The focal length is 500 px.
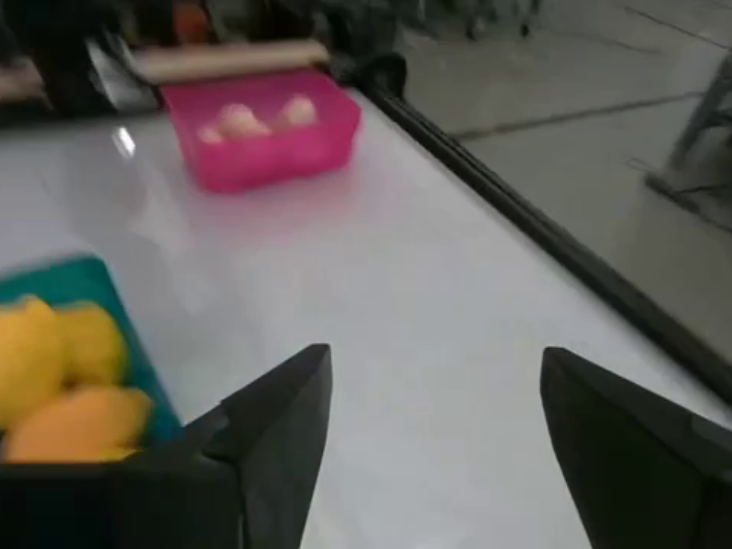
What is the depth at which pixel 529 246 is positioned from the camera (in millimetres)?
501

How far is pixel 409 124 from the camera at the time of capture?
0.653 m

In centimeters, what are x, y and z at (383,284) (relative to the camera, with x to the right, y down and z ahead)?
(1.6, 0.9, 44.4)

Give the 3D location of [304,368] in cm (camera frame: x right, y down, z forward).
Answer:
(-1.1, 1.7, 9.0)

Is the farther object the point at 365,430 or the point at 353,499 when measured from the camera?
the point at 365,430

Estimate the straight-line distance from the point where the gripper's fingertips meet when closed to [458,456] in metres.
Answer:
0.247

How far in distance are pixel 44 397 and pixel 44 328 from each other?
0.039 meters

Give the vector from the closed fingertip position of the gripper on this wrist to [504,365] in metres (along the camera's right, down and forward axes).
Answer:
(0.093, 0.053, 0.280)

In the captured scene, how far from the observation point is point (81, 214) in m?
0.479

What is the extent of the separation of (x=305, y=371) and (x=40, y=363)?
26.3 centimetres

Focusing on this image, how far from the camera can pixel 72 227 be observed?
0.463 metres

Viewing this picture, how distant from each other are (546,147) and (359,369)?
238.9cm

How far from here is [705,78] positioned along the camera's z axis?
132.37 inches

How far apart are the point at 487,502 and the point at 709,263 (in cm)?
205.6

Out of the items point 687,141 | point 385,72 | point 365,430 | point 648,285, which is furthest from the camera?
point 687,141

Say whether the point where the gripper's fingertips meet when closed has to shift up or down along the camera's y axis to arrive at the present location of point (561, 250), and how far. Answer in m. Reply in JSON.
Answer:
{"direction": "up", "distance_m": 0.043}

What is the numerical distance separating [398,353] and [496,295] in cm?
11.7

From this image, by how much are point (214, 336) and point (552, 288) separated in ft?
0.995

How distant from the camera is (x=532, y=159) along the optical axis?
235.5 cm

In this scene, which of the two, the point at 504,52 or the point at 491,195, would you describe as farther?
the point at 504,52

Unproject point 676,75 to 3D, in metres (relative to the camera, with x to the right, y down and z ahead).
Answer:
(2.209, -1.419, 3.368)

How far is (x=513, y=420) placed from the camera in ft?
1.154

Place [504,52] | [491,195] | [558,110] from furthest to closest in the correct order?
[504,52]
[558,110]
[491,195]

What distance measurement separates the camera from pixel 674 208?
214.8 centimetres

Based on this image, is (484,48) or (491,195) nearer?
(491,195)

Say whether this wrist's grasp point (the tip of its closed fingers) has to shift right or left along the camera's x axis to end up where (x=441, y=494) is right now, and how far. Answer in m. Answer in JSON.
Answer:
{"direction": "right", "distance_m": 0.031}

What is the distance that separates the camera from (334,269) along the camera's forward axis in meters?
0.452
